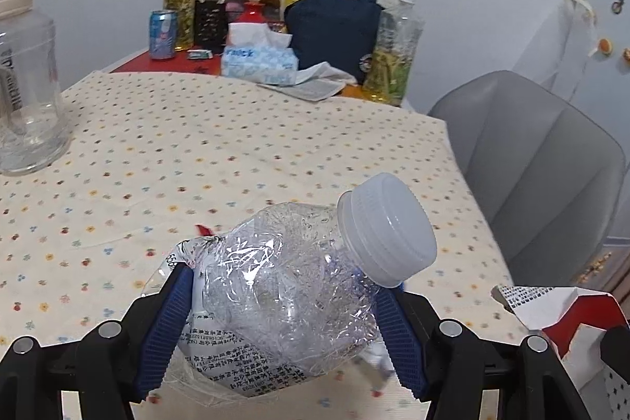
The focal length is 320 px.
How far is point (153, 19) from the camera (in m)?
0.604
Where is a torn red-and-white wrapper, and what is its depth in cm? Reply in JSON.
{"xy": [540, 312], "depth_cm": 22.2}
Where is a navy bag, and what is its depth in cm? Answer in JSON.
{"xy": [332, 28], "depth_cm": 60.7}
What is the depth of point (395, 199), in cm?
8.3
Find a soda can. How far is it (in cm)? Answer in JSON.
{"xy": [164, 21], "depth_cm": 60.9}
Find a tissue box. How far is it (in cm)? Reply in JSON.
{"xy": [271, 66], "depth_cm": 55.1}
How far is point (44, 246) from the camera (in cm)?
22.2
